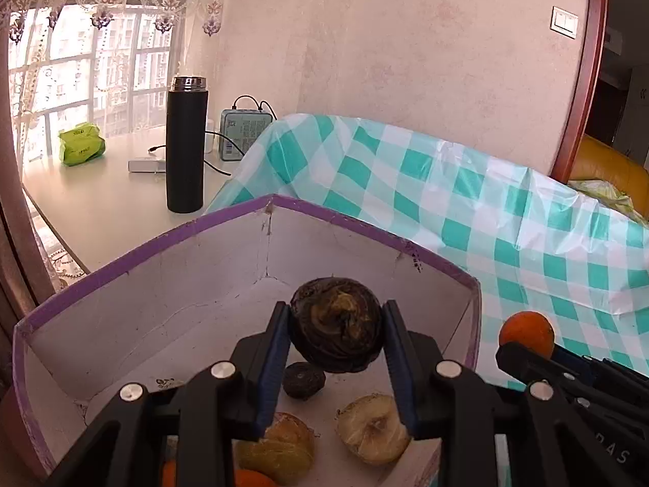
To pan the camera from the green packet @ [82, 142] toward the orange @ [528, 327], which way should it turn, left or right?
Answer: right
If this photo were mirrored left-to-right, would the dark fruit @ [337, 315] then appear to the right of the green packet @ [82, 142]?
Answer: no
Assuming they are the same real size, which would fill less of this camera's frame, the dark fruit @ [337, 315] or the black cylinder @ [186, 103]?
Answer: the black cylinder
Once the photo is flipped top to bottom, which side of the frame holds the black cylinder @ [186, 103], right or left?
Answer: left
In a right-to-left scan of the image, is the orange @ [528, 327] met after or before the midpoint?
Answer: before
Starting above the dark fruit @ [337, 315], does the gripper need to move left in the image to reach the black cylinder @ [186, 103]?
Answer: yes
